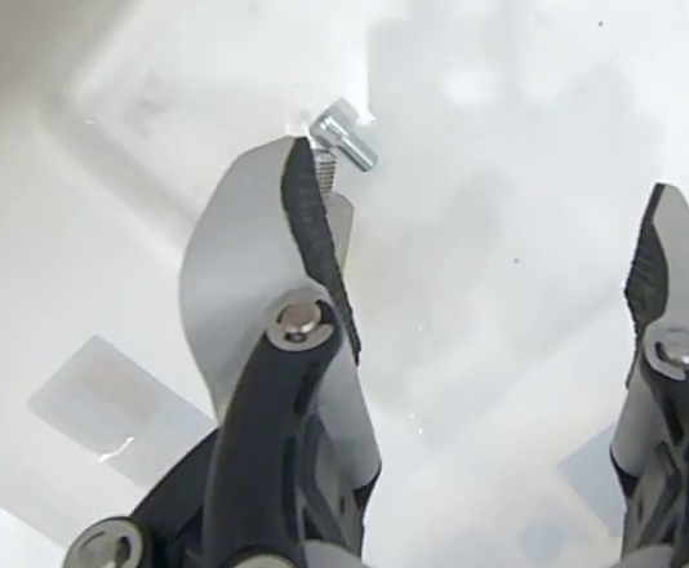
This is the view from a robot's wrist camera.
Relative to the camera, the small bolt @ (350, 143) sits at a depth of 0.192 meters.
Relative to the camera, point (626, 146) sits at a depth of 0.184 meters.
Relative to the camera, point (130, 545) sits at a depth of 0.085 meters.
